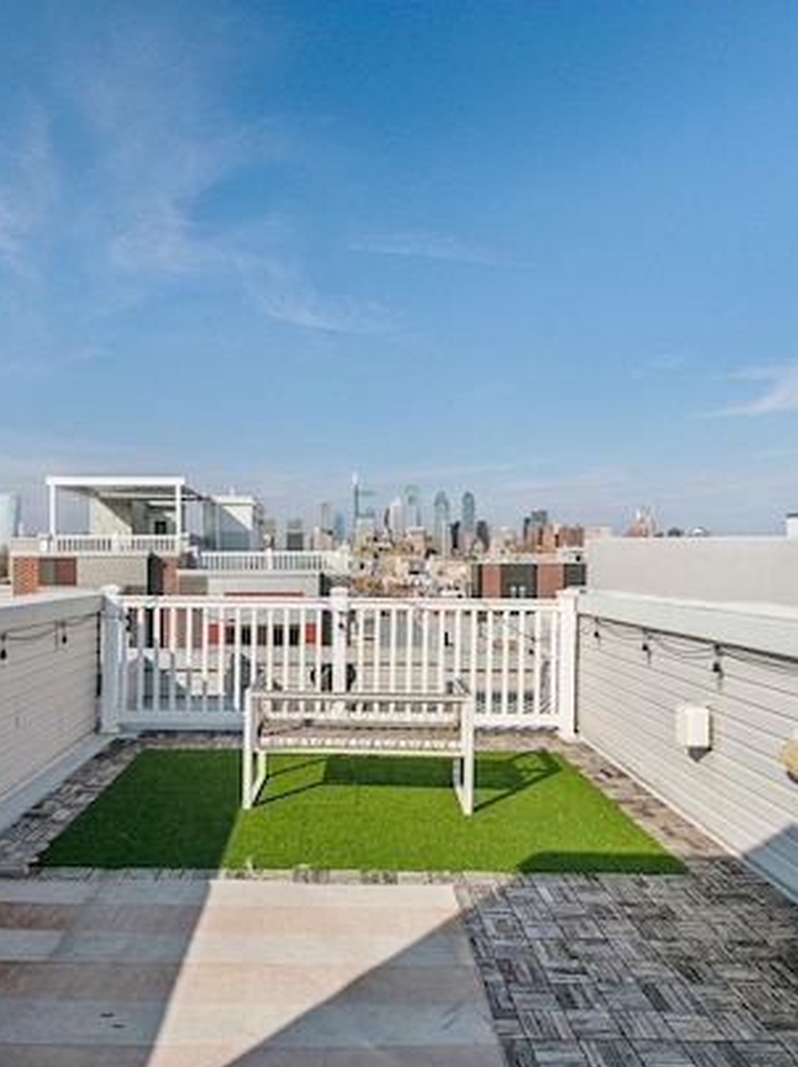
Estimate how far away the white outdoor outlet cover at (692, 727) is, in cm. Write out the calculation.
Endpoints: (694, 704), (694, 757)
Actual size ≈ 33.1 cm
Size in the image = 757 − 704 = 53 px
Focal length ≈ 660 px
Distance from the camera = focal length × actual size / size in the image = 660 × 33.1 / 53 = 412.2 cm
